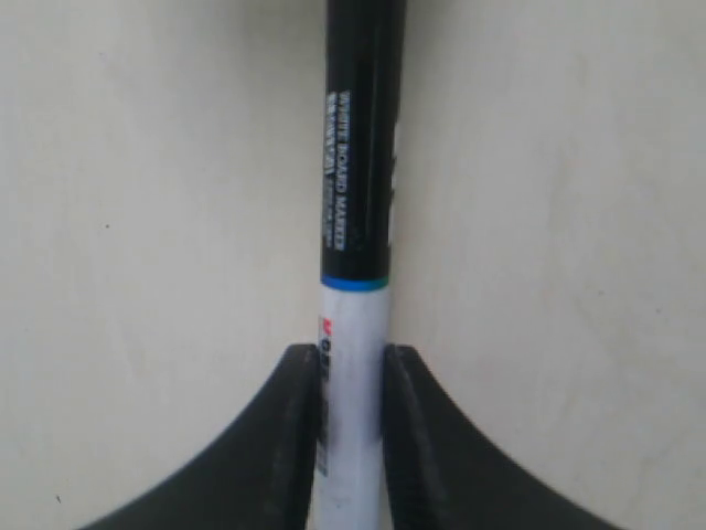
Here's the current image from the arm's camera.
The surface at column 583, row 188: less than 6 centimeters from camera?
no
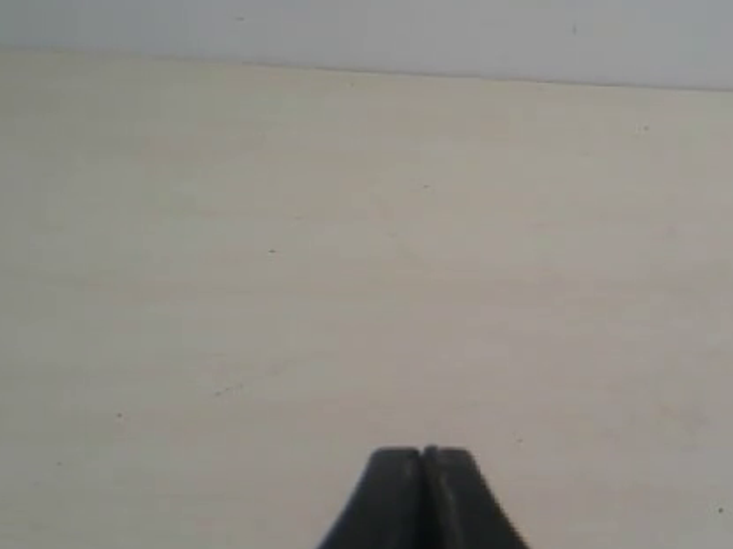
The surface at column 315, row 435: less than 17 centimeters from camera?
no
